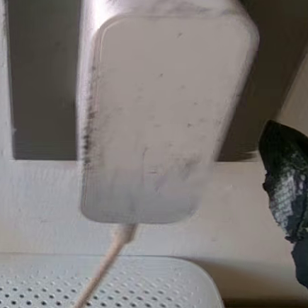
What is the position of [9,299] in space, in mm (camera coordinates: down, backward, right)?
(63, -190, -62)

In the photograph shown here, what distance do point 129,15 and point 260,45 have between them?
0.230 ft

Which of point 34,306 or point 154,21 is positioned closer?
point 154,21

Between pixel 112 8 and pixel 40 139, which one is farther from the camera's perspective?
pixel 40 139

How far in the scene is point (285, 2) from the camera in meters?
0.135

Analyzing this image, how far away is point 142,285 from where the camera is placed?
0.688 feet

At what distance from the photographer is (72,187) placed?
18.2 centimetres

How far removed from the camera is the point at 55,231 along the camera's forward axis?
198mm

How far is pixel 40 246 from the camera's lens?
0.203 m

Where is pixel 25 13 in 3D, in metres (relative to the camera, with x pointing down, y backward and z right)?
(-0.039, -0.123, -0.035)

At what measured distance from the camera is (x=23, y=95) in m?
0.141

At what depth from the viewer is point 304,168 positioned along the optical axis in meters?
0.109

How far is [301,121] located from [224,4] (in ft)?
0.319

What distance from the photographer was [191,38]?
0.284ft

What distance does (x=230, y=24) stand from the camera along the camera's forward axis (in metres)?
0.086

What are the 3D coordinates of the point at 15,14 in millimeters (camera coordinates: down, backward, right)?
(-39, -123, -38)

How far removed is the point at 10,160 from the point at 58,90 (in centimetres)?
4.0

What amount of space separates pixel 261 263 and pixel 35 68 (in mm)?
163
